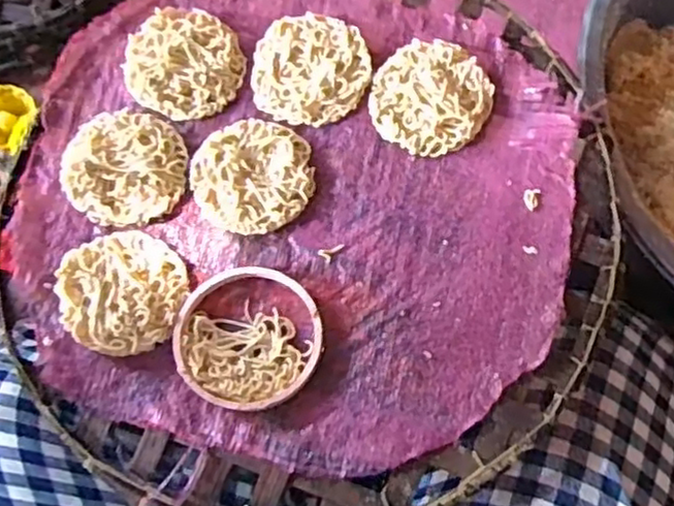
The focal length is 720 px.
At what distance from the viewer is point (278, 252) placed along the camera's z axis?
1.517 feet

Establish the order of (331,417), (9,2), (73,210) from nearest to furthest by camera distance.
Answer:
(331,417)
(73,210)
(9,2)

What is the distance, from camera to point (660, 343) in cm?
49.7

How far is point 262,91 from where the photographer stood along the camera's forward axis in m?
0.485

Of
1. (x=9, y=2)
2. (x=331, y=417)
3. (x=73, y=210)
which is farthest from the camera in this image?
(x=9, y=2)

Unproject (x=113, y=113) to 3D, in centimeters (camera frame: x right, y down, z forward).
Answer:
(-14.5, -9.1, 48.2)

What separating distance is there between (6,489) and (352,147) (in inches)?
12.36

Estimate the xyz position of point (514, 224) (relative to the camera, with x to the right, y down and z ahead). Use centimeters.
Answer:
(11.3, -1.8, 45.4)

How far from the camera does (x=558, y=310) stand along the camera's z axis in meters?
0.430

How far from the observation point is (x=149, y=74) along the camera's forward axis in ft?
1.589

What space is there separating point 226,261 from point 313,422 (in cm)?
11.6

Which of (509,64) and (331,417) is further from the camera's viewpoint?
(509,64)

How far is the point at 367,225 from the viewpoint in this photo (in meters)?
0.463

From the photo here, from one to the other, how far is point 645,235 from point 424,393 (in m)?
0.192

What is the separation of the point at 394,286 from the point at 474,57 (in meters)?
0.161

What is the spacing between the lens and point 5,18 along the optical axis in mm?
721

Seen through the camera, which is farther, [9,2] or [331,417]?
[9,2]

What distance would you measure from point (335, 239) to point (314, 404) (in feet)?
0.344

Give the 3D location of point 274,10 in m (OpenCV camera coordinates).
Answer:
(-0.043, -0.167, 0.506)

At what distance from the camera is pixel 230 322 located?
449mm

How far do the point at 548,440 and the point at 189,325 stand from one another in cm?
23.4

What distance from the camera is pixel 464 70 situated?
0.472m

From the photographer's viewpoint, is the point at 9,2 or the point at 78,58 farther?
the point at 9,2
